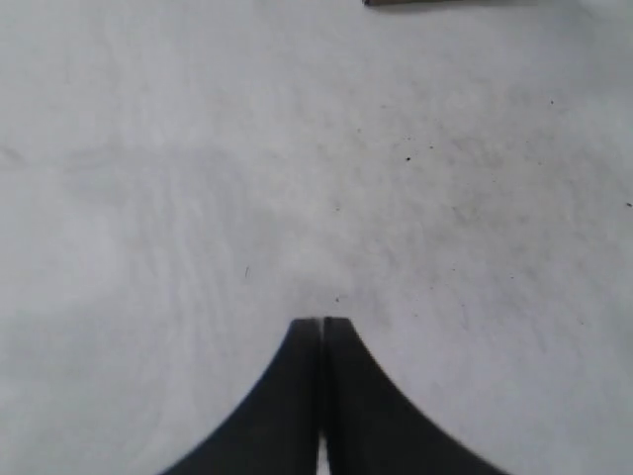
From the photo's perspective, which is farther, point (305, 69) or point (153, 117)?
point (305, 69)

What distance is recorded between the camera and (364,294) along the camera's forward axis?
0.909ft

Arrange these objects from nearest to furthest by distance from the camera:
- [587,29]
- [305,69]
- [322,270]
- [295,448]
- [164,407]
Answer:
[295,448] → [164,407] → [322,270] → [305,69] → [587,29]

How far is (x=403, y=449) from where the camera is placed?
0.065 metres

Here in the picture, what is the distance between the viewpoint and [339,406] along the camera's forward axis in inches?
3.21

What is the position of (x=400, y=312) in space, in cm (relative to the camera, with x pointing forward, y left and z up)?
(28.0, -4.7, -5.5)

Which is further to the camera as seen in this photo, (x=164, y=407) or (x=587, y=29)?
(x=587, y=29)

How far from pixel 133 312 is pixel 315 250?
0.330ft

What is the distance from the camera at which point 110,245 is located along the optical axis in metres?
0.240

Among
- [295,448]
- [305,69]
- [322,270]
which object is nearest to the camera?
[295,448]

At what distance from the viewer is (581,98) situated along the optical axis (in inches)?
16.77

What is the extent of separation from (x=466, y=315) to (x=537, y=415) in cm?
6.6

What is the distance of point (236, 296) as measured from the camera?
251 millimetres

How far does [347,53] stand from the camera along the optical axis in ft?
1.158

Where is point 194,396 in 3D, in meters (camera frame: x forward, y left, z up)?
(0.225, 0.056, -0.082)

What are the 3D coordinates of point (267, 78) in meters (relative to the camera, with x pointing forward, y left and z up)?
(0.318, 0.032, 0.090)

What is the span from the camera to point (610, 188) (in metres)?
0.388

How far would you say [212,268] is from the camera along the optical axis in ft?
0.830

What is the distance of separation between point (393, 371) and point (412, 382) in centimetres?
1.3

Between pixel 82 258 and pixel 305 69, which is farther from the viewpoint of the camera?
pixel 305 69

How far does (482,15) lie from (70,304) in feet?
1.285

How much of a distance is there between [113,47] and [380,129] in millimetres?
173

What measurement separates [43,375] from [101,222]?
7.4 cm
